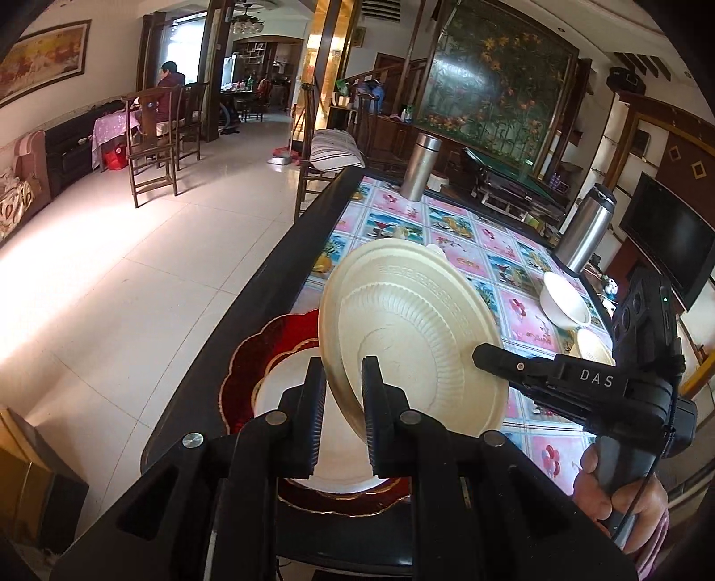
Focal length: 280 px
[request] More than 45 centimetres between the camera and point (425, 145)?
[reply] yes
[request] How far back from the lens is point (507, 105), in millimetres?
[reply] I'd say 2388 millimetres.
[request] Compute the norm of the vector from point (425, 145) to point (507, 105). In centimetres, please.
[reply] My estimate is 322 centimetres.
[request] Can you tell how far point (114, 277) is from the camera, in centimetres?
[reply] It's roughly 121 centimetres from the lens.
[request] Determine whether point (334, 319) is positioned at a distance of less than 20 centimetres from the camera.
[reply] yes
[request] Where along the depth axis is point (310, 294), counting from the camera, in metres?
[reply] About 0.37 metres from the camera.
